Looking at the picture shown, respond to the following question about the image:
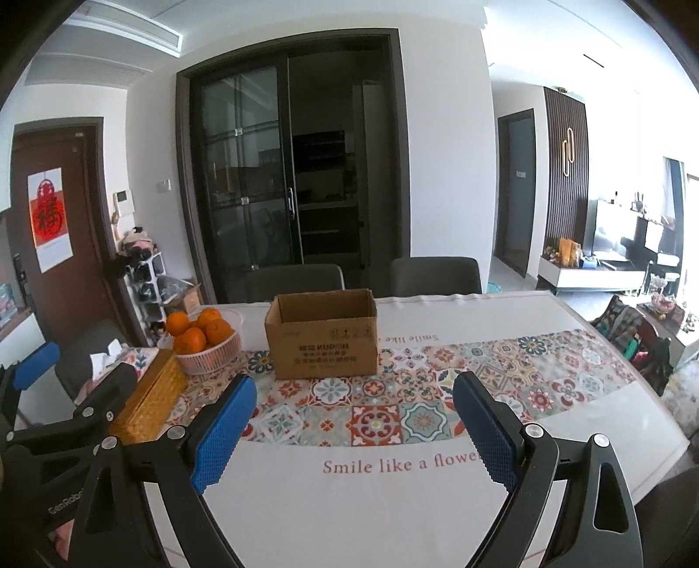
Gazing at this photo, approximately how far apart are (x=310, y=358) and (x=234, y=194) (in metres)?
1.595

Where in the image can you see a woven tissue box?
(148, 401)

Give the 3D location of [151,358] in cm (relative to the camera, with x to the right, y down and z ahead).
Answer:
(-46.2, 13.2, 48.0)

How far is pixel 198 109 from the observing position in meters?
1.341

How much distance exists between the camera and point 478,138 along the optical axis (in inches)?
53.70

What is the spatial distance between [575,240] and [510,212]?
109.2cm

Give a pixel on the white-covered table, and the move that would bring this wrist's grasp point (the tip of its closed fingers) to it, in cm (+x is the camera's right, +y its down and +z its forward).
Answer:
[349,502], offset (-0.7, 27.2, 20.0)

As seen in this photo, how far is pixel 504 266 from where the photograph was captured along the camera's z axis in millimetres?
3352

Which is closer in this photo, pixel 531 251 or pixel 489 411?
pixel 489 411

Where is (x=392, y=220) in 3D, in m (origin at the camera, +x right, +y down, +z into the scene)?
(0.276, -0.578, 1.862)

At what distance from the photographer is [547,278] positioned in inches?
92.41

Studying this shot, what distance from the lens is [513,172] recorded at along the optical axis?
286.5cm

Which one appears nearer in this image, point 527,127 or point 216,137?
point 216,137

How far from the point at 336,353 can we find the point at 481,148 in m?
1.618

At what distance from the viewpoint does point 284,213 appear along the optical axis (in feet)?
5.683

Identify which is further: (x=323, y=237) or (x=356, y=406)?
(x=323, y=237)

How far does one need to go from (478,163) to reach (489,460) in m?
1.823

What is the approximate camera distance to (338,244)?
11.826 feet

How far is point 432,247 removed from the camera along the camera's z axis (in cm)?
170.3

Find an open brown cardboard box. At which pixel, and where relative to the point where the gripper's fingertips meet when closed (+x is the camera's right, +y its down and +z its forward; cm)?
(322, 340), offset (-6.5, 4.4, 41.7)
